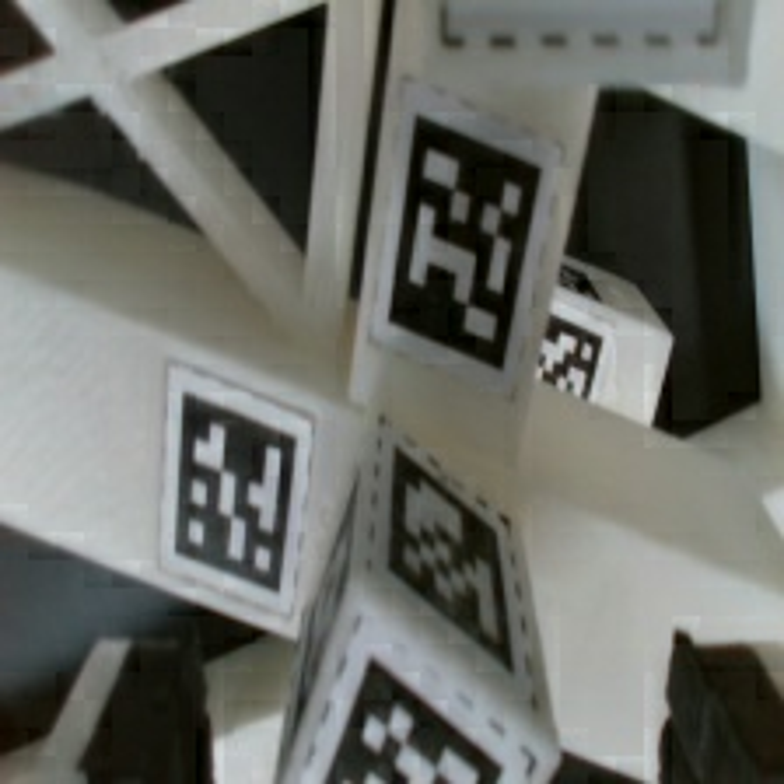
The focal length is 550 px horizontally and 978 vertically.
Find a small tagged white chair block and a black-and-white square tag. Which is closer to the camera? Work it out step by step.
Small tagged white chair block: pixel (421, 656), depth ≈ 6.9 cm
Black-and-white square tag: pixel (239, 460), depth ≈ 9.8 cm
Comparison: 6.9 < 9.8
Closer to the camera: small tagged white chair block
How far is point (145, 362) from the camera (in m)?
0.095
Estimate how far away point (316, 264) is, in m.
0.097
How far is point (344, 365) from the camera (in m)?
0.099
